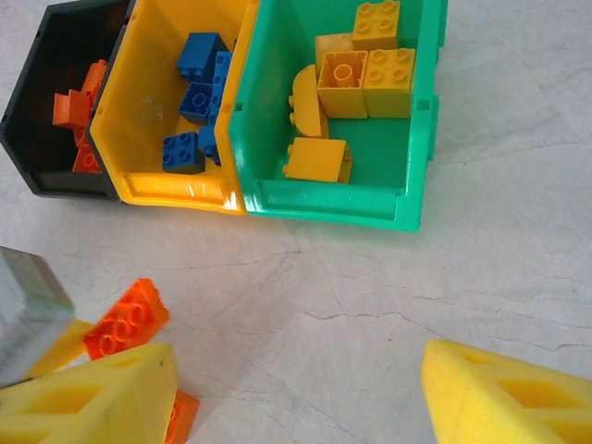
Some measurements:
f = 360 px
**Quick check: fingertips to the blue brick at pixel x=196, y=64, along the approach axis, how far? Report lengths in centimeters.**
The blue brick at pixel x=196, y=64: 28.1 centimeters.

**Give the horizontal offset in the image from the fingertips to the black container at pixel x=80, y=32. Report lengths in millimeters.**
Maybe 214 millimeters left.

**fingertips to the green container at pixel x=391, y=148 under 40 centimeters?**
Yes.

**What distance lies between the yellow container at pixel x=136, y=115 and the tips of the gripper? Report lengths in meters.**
I'd put it at 0.274 meters.

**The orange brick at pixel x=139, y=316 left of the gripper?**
Yes.

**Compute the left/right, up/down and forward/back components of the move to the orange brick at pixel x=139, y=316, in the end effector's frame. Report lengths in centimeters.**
You'd move 9.4 centimeters left, 7.4 centimeters down and 10.2 centimeters forward.

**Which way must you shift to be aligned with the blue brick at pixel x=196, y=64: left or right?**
Left, as far as I can tell.

